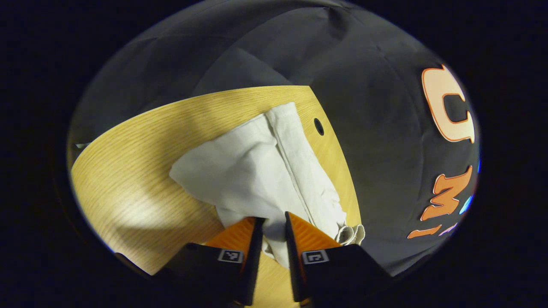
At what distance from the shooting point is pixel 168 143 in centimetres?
9.2

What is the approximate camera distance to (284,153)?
0.175 meters

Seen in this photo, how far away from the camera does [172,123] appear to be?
103 mm

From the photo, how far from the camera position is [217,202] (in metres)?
0.104

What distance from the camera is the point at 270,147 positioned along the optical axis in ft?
0.520

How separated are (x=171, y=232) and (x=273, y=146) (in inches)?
5.99

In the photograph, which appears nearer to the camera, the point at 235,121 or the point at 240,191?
the point at 240,191

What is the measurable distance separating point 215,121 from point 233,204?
0.103m

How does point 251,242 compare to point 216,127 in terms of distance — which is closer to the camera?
point 251,242

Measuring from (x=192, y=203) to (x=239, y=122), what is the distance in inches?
4.73

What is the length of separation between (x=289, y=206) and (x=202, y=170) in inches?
4.47

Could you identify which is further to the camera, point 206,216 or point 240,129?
point 240,129

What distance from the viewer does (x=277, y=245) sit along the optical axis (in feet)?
0.362

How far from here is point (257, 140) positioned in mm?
153

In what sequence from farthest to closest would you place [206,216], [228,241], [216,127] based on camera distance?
[216,127]
[206,216]
[228,241]

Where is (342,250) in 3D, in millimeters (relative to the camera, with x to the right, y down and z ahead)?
(43, 66, 57)

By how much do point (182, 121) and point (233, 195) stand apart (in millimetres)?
97

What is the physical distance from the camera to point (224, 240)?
74 millimetres

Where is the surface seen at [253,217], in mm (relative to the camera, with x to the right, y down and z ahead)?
(-18, 64, 113)

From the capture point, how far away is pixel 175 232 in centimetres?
7.4

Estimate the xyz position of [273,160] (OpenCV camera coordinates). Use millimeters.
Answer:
(1, 5, 158)

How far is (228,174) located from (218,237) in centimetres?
6.2

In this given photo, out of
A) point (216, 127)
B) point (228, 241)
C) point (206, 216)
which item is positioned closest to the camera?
point (228, 241)
